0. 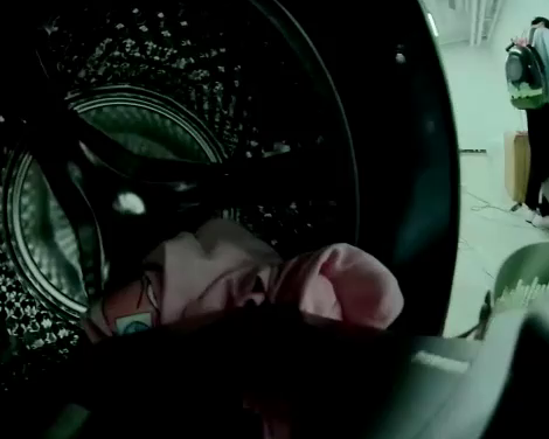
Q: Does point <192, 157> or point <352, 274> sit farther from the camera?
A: point <192, 157>
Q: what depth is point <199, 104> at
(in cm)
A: 32.7
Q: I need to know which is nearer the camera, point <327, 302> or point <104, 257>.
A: point <327, 302>
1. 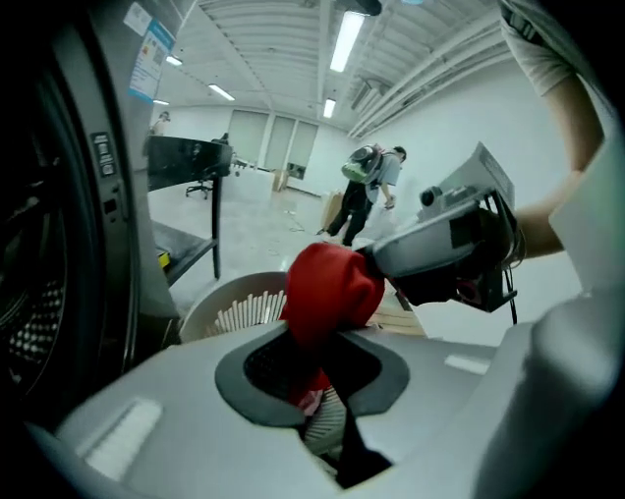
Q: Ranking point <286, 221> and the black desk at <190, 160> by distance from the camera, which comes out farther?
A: point <286, 221>
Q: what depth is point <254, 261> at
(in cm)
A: 125.4
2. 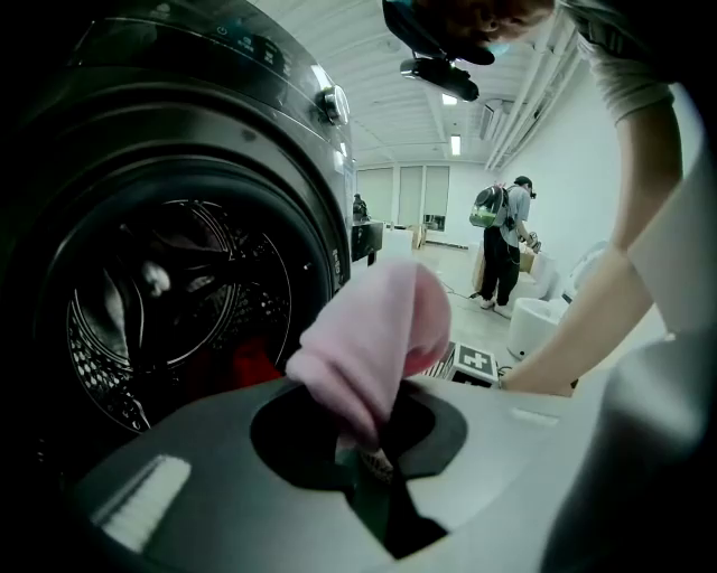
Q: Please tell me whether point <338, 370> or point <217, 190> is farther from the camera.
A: point <217, 190>
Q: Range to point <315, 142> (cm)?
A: 16.7
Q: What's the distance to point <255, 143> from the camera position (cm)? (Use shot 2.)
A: 10.8
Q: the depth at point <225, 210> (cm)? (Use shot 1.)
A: 196.2
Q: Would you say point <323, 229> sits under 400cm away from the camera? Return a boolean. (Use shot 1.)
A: true
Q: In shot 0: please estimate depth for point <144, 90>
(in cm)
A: 27.8
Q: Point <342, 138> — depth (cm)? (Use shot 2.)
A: 22.9
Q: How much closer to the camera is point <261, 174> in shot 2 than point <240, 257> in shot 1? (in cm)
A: 110.8
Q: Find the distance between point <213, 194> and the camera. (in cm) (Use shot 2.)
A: 9.9
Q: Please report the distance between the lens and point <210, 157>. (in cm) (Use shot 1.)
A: 45.4
